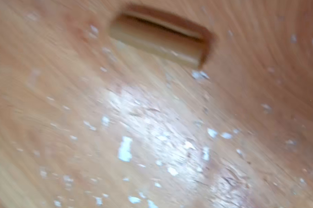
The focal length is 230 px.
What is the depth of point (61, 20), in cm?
15.6
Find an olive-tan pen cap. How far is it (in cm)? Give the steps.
Position in the image: (162, 36)
Edges: (154, 54), (170, 12)
Size in the image = √((170 − 154)² + (54 − 12)²) = 45 px
Actual size ≈ 2.4 cm
Distance from the camera = focal length × actual size / size in the image = 230 × 2.4 / 45 = 12.3 cm
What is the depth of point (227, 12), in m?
0.114
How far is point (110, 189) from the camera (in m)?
0.186
